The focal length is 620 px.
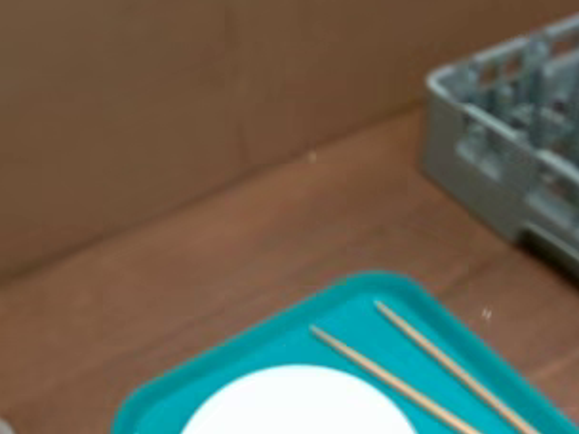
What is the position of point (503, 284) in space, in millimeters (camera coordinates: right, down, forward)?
(195, 63, 587)

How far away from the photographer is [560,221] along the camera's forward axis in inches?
22.18

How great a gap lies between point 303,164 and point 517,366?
1.126 feet

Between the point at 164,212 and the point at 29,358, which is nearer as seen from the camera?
the point at 29,358

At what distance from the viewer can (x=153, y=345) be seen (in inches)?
22.00

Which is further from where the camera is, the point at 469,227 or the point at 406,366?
the point at 469,227

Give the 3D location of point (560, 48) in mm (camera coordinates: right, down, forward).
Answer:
(304, -189, 748)

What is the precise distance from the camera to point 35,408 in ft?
1.68

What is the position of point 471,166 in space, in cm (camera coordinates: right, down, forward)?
(17.8, -4.9, 64.1)

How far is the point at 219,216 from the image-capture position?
691mm

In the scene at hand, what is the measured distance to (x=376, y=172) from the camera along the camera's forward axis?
2.391 feet

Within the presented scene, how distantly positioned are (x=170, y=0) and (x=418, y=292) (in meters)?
0.34

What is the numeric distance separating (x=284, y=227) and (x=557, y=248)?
0.856 ft

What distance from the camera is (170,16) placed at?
0.58 m

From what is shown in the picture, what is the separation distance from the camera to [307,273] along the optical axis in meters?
0.62

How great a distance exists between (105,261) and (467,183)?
386 millimetres

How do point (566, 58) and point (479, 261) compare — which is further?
point (566, 58)

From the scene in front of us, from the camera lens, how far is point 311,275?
2.015 ft

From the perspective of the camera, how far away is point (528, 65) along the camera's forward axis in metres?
0.71

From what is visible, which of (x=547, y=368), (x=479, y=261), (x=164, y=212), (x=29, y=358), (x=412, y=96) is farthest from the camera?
(x=412, y=96)

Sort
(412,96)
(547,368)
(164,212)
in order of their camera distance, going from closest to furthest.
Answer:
1. (547,368)
2. (164,212)
3. (412,96)

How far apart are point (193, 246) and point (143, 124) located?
137 millimetres

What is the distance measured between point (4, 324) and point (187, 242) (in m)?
0.20
